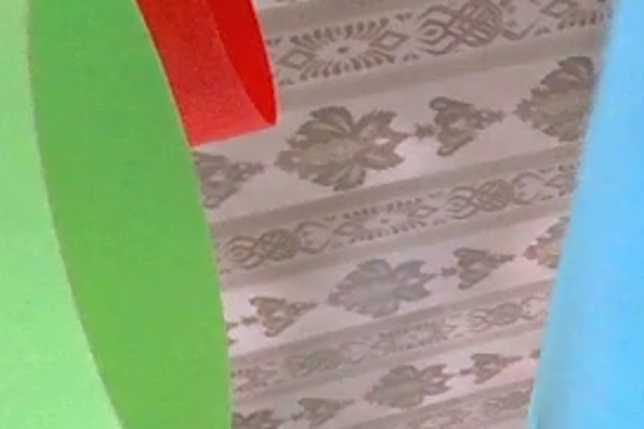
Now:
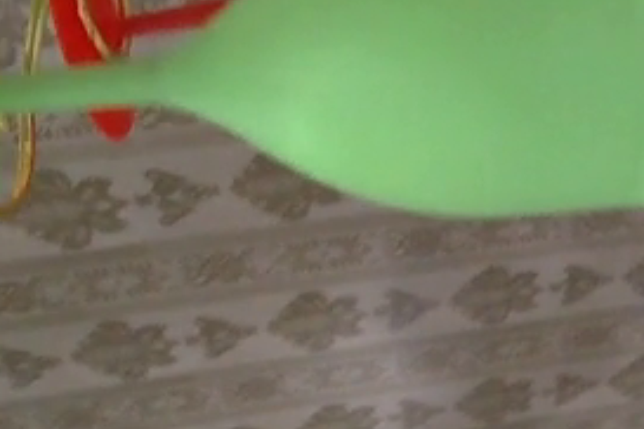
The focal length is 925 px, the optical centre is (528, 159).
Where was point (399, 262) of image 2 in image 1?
[254, 267]
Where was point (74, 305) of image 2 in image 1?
out of view
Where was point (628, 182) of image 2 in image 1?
out of view
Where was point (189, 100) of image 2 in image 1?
out of view
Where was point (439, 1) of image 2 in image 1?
out of view
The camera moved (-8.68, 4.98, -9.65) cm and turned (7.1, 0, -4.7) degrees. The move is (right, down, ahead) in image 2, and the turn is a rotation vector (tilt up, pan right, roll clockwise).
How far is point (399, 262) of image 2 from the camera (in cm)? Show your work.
Same point in image 1: (254, 267)
Lens distortion: small
With the camera's turn undone = (254, 267) rotated by (-7.1, 0, 4.7) degrees = (235, 362)
Parallax in x = 235 − 399 = -164 px
Pixels from centre = 235 − 528 = -293 px
Depth = (focal length × move right − pixels from centre × move ahead) / parallax = (925 × (-8.68) − (-293) × (-9.65)) / (-164) = (-8029 − 2827.45) / (-164) = -10856.45 / (-164) = 66.2 cm
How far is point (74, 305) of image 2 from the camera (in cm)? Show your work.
Same point in image 1: out of view, so can't triangulate
Depth by eye ≈ 61.4 cm
